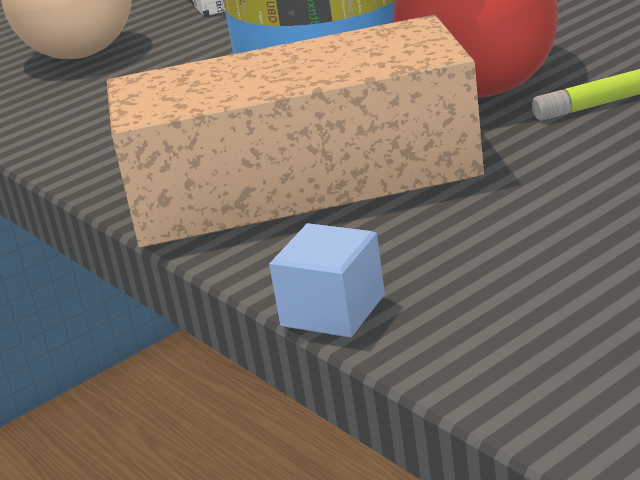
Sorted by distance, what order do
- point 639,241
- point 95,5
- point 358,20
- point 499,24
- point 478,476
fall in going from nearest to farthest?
point 478,476, point 639,241, point 499,24, point 358,20, point 95,5

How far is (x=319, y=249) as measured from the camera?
404mm

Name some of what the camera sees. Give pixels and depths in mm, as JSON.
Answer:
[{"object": "block", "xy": [327, 279], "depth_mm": 395}]

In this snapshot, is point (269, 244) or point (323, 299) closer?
point (323, 299)

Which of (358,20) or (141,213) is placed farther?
(358,20)

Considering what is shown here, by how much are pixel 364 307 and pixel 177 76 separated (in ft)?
0.451

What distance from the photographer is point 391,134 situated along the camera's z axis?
1.551 ft

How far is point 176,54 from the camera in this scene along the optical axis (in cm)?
65.4

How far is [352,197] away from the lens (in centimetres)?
48.2

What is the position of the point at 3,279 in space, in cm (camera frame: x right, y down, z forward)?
(-38.0, 4.7, 152.4)

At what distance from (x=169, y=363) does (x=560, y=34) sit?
3.702 ft

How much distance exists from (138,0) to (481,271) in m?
0.384

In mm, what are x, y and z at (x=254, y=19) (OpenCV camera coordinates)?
(-29, -97, 556)

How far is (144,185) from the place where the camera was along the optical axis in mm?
464

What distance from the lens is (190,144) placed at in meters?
0.460

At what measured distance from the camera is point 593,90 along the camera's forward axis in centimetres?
52.3

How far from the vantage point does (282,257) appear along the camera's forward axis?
15.86 inches

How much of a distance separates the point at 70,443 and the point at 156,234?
43.97 inches
